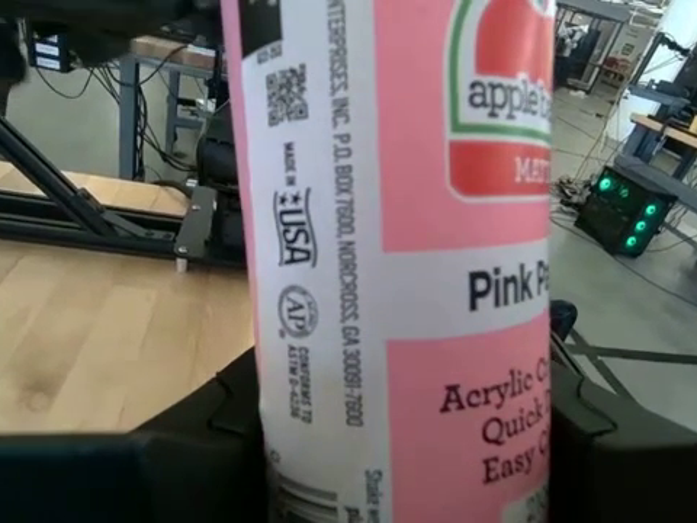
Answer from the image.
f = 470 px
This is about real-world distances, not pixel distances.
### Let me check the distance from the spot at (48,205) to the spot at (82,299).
15.9 cm

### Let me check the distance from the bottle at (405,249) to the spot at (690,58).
440.3 cm

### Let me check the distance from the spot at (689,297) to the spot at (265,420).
348.9 cm

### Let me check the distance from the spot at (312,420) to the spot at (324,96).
3.9 cm

